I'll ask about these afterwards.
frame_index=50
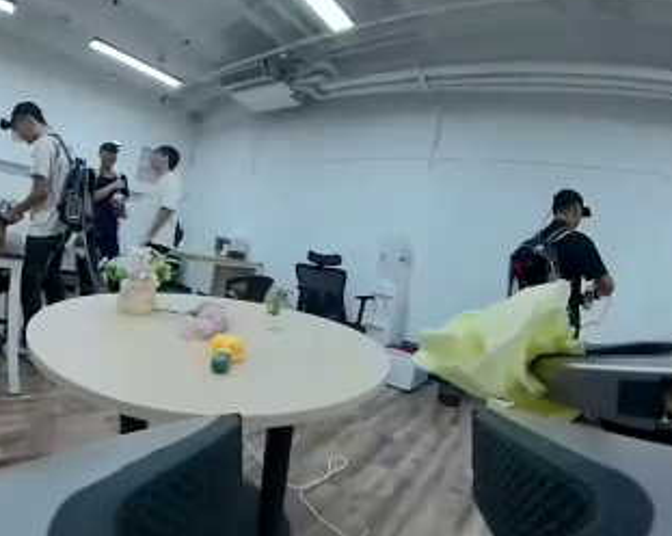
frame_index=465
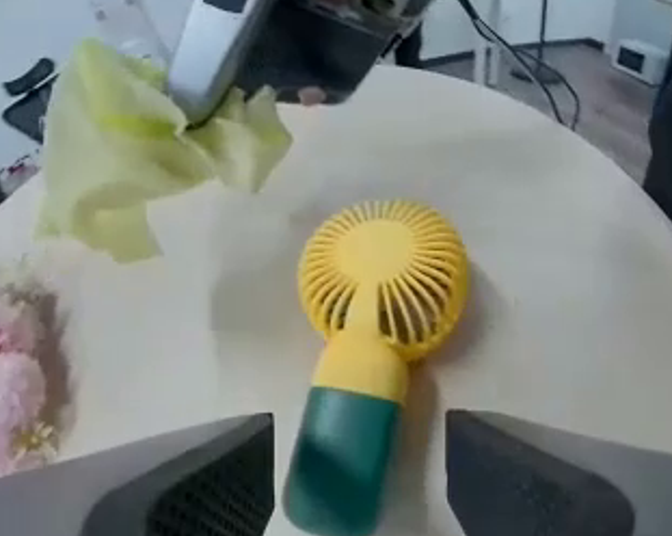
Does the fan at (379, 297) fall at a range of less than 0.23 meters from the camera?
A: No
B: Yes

B

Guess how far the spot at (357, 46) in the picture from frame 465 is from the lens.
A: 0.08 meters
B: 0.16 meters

B

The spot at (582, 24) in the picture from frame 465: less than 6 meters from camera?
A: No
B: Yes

B

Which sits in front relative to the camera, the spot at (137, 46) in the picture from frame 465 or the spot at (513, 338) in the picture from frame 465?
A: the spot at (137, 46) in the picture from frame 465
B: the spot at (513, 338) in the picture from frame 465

B

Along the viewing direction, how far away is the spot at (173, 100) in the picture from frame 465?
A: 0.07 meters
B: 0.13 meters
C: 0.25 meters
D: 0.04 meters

B

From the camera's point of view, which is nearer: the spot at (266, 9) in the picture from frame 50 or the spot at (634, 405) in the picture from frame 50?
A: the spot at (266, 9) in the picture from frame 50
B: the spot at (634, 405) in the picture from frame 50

B

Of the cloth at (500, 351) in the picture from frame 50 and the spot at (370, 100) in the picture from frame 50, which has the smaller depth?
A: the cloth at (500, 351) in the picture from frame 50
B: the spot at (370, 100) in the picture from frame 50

A

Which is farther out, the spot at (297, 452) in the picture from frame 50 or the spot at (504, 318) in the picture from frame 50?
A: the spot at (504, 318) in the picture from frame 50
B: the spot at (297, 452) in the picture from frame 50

B

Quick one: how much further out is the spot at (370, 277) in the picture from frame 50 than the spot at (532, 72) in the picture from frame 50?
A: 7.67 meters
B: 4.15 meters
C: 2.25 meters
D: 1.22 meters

D

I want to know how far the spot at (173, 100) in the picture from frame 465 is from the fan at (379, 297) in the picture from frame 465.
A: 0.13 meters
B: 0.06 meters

A

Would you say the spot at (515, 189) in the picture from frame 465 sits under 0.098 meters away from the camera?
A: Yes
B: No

B

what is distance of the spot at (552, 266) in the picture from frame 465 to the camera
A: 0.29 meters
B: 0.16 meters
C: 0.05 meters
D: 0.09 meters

B

